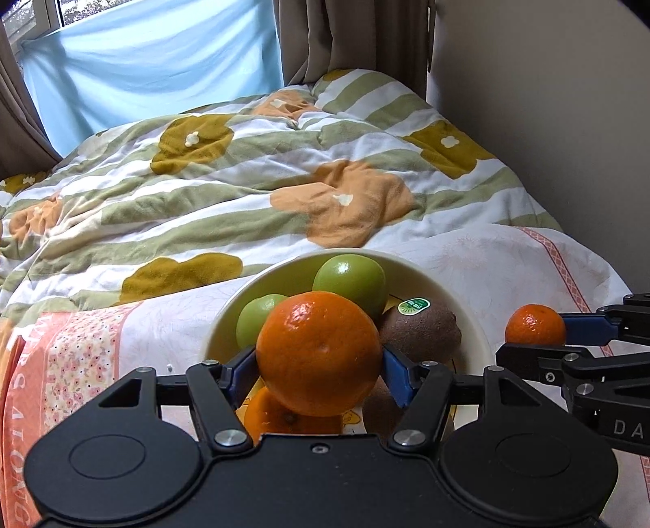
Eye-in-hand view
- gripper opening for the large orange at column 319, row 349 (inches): 2
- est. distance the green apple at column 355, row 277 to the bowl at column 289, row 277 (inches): 2
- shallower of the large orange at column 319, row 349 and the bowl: large orange
